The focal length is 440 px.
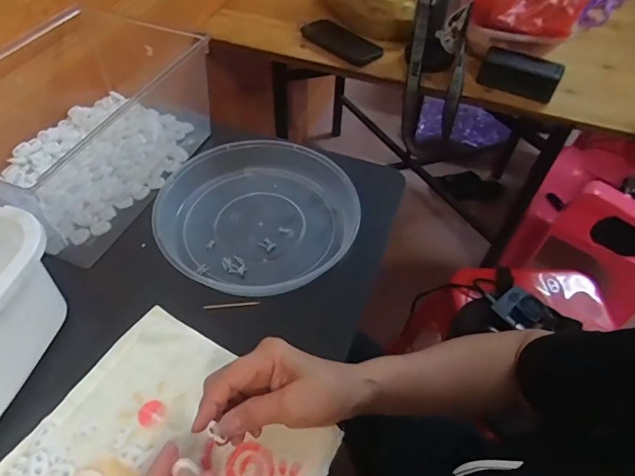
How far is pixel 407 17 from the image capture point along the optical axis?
0.851 meters

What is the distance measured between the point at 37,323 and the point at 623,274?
1339 mm

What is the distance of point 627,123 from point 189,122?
0.717 meters

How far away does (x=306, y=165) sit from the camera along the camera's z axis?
59.1cm

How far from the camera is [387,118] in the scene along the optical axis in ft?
5.993

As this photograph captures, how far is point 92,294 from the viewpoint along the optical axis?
477 millimetres

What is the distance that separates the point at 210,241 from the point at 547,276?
27.13 inches

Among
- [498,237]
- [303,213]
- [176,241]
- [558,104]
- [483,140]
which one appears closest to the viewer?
[176,241]

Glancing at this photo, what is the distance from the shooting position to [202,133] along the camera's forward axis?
0.649m

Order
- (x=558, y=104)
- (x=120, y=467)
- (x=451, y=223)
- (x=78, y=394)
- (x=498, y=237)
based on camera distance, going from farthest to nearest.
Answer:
(x=451, y=223), (x=498, y=237), (x=558, y=104), (x=78, y=394), (x=120, y=467)

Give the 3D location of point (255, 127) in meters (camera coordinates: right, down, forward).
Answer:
(-0.195, -0.348, 1.376)

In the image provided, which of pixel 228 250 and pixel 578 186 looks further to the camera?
pixel 578 186

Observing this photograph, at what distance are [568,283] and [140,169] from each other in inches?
31.74

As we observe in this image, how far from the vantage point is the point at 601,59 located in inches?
33.83

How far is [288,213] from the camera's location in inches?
21.95

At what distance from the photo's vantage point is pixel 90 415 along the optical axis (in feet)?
1.283

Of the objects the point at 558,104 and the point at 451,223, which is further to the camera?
the point at 451,223

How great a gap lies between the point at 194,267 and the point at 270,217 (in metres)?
0.114

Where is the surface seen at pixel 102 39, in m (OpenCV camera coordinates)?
(-0.318, -0.294, 0.650)

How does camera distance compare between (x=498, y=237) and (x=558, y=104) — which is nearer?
(x=558, y=104)

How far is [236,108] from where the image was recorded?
4.376ft

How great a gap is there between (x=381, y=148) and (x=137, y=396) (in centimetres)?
161.6

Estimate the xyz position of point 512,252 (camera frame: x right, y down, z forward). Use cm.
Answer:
(59.0, 4.3, 132.5)
